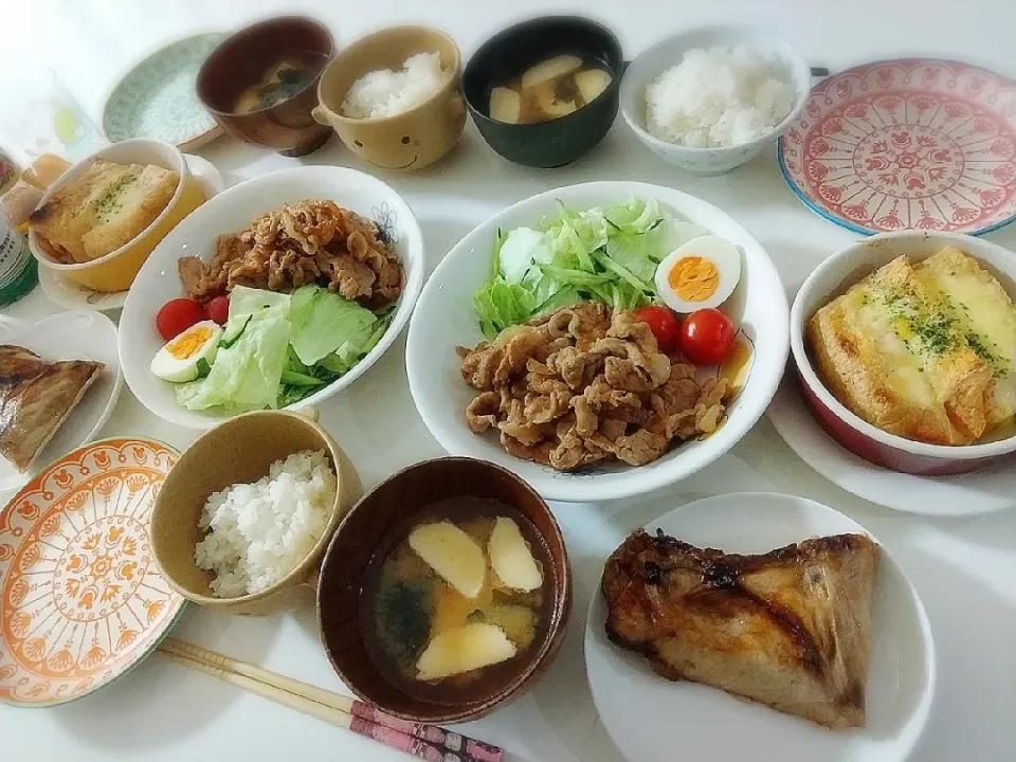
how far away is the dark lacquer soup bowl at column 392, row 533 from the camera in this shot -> Roughly 526 mm.
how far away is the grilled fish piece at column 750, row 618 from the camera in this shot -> Roughly 475 mm.
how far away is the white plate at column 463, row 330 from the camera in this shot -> Roughly 633 mm.
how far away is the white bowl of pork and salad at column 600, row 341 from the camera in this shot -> Roughly 575 mm.
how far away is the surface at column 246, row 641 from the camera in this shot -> Roughly 559 mm.
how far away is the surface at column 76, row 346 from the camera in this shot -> Roughly 728 mm.
